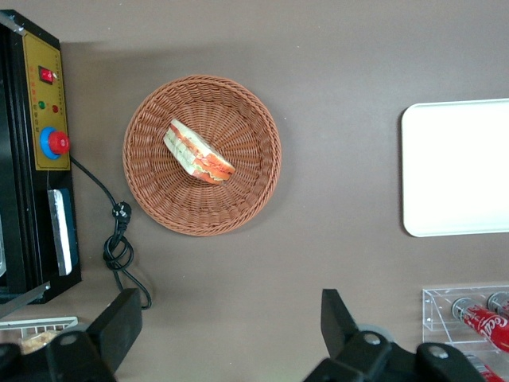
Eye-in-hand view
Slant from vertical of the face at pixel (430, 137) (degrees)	89
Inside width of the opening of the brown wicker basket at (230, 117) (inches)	11
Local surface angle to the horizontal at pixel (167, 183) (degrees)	6
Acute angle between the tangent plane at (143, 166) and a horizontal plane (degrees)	52
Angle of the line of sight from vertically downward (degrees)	4
